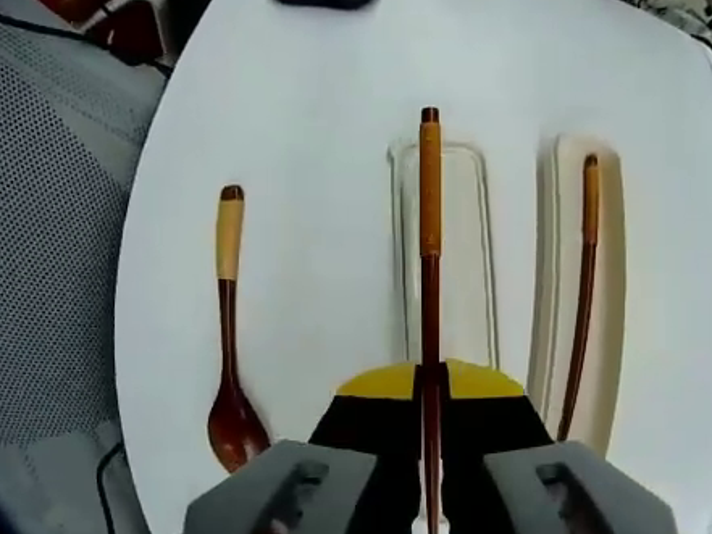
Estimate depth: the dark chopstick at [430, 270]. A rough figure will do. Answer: The depth of the dark chopstick at [430, 270] is 0.12 m.
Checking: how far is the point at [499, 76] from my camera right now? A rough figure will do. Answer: The point at [499, 76] has a depth from the camera of 0.20 m.
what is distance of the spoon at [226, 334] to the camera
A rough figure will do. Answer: From the lens, the spoon at [226, 334] is about 0.19 m away.
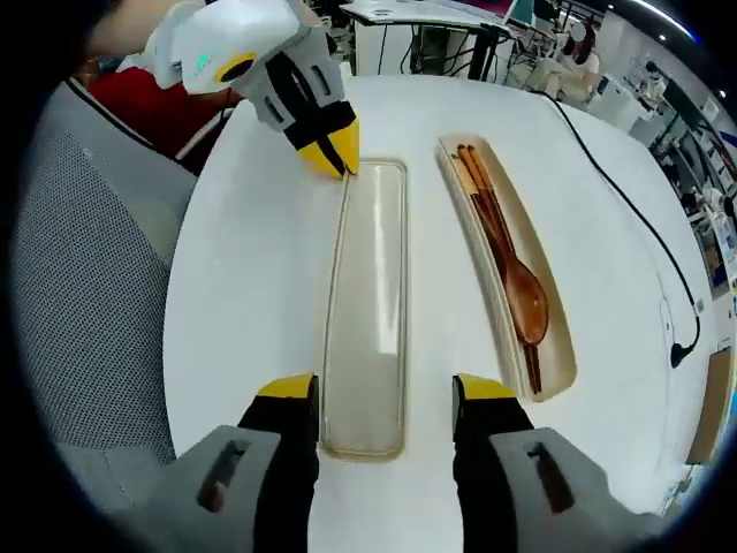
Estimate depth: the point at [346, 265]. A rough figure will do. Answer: The depth of the point at [346, 265] is 0.17 m.
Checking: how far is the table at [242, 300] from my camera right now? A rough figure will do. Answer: The table at [242, 300] has a depth from the camera of 0.16 m.
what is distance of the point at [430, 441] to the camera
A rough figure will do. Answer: From the lens, the point at [430, 441] is about 0.12 m away.
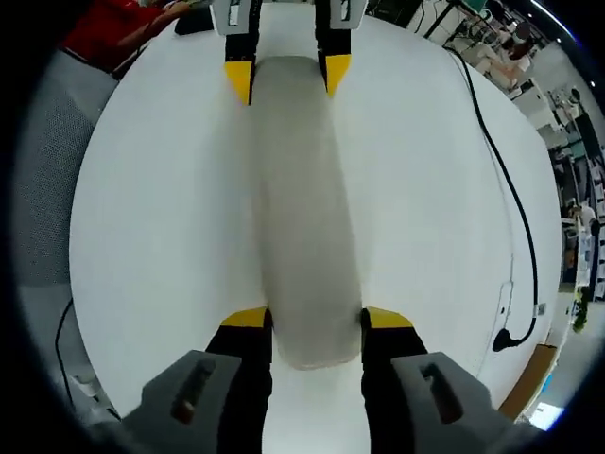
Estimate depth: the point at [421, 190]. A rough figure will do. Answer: The depth of the point at [421, 190] is 0.16 m.
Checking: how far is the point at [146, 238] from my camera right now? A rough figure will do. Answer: The point at [146, 238] has a depth from the camera of 0.12 m.
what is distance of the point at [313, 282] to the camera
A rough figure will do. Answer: From the lens, the point at [313, 282] is about 0.10 m away.
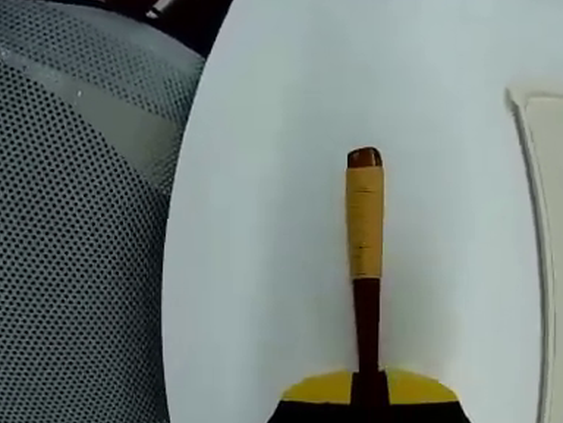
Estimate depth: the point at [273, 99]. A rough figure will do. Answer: The depth of the point at [273, 99] is 0.16 m.
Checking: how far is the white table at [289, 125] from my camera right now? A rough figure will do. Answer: The white table at [289, 125] has a depth from the camera of 0.16 m.
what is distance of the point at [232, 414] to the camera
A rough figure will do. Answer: From the lens, the point at [232, 414] is about 0.13 m away.
